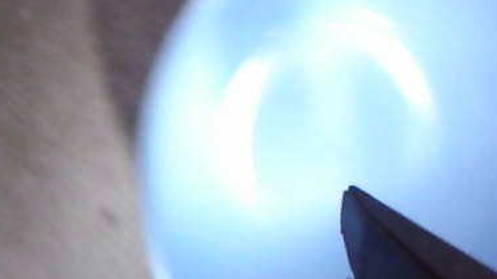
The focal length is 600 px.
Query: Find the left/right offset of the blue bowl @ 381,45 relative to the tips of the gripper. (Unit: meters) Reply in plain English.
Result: The left/right gap between the gripper fingers and the blue bowl @ 381,45 measures 0.068 m to the right.
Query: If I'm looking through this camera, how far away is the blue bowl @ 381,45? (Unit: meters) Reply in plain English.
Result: From the viewpoint of this photo, the blue bowl @ 381,45 is 0.192 m away.
